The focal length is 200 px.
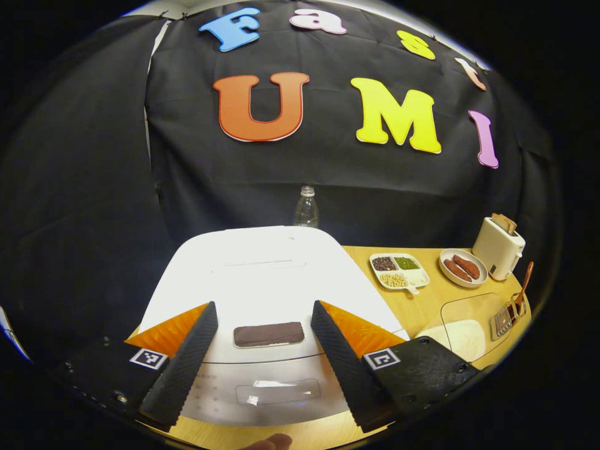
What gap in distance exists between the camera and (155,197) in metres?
0.56

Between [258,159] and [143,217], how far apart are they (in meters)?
0.45

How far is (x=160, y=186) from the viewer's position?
1.887 ft

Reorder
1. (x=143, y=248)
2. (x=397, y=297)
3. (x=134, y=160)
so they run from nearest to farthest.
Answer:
(x=397, y=297)
(x=134, y=160)
(x=143, y=248)

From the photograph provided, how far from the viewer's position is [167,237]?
2.046ft

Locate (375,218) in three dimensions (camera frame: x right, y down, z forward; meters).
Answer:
(0.267, -0.027, 0.665)

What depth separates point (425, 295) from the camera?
1.214 ft

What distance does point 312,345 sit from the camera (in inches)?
5.22

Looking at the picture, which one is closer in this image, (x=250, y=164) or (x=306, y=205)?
(x=306, y=205)

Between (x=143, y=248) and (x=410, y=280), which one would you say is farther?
(x=143, y=248)

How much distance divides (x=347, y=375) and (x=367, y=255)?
1.659ft

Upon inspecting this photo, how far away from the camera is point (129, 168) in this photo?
43.8 centimetres

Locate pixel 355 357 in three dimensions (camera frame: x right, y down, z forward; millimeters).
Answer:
(30, 72, 74)

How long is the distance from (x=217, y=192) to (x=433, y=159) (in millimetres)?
772

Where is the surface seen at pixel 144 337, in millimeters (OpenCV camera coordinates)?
(-84, 73, 68)

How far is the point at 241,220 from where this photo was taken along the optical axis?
0.66m

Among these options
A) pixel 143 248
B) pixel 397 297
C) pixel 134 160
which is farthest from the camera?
pixel 143 248

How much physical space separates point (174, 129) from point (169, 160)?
0.14m

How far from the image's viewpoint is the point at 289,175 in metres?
0.60

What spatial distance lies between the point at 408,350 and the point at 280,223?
0.62 m

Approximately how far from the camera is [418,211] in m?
0.65

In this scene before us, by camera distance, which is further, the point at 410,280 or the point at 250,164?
the point at 250,164

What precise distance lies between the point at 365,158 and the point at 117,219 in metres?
0.82
